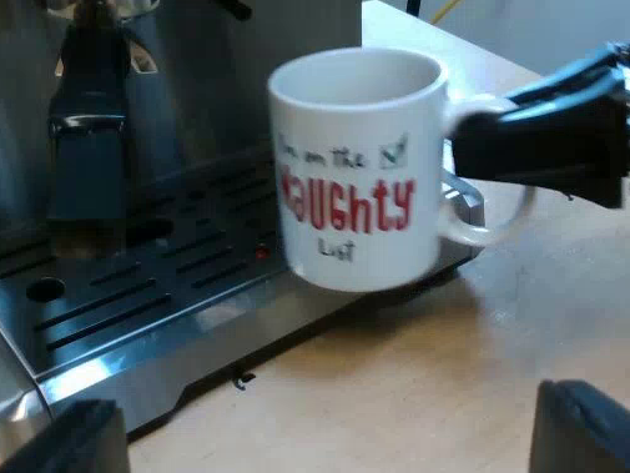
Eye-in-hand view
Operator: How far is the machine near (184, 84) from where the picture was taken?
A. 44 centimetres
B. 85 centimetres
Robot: A. 44 centimetres
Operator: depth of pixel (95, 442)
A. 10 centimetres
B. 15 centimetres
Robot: A. 10 centimetres
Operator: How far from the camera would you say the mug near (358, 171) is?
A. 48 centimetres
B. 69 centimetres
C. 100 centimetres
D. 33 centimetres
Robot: D. 33 centimetres
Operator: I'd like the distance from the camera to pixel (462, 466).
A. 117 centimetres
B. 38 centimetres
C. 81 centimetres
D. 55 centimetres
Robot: B. 38 centimetres
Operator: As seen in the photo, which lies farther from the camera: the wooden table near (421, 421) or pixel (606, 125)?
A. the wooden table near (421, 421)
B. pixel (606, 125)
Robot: A. the wooden table near (421, 421)
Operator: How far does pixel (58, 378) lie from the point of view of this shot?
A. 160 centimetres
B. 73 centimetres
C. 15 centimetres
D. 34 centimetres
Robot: D. 34 centimetres
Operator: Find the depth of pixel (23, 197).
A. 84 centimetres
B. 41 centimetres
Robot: B. 41 centimetres
